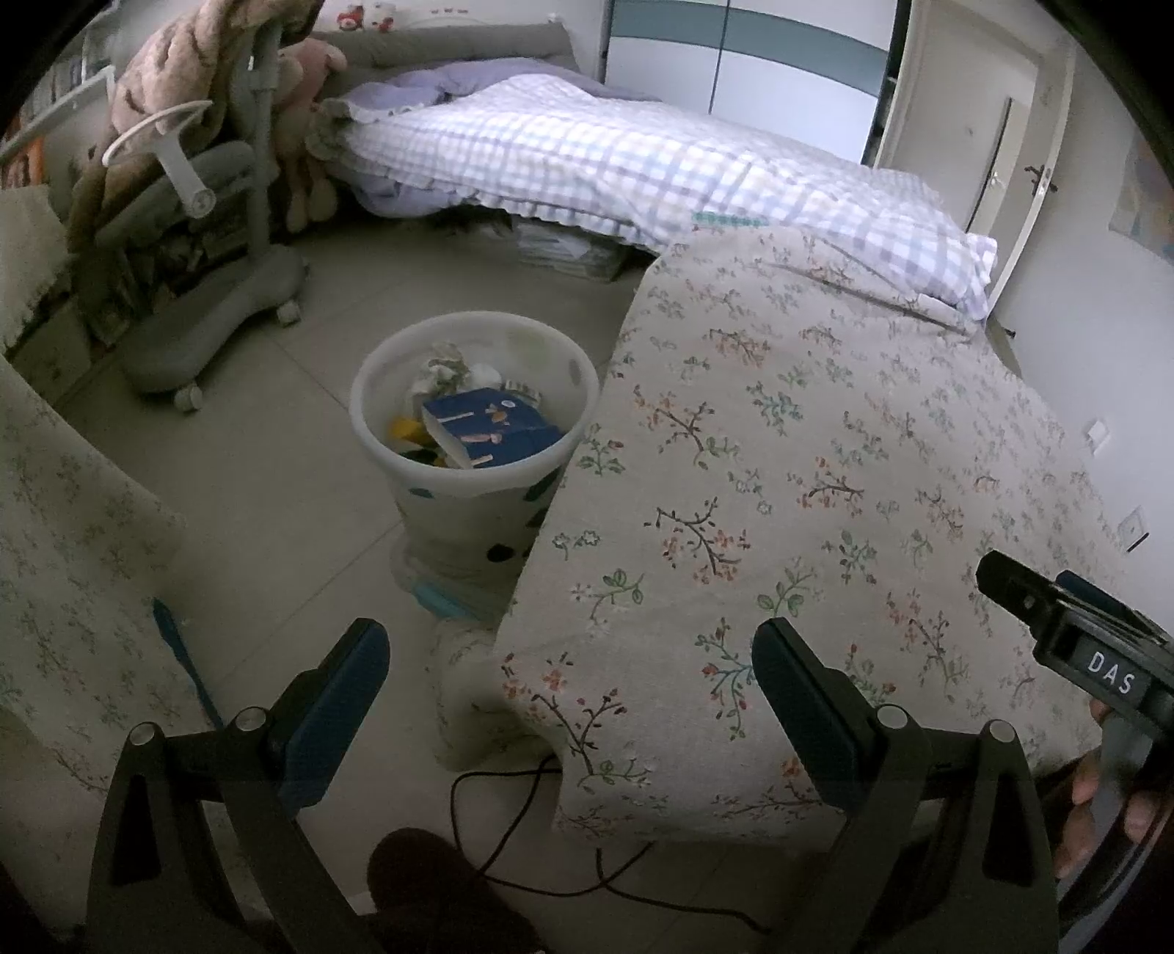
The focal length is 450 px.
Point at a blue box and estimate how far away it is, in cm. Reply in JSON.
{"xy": [489, 434], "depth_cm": 28.9}
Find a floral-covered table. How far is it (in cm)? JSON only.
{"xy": [844, 470], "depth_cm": 26.7}
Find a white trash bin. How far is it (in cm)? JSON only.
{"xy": [470, 507], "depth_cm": 28.2}
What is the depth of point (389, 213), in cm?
100.4
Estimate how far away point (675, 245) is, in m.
0.448
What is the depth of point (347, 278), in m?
0.973
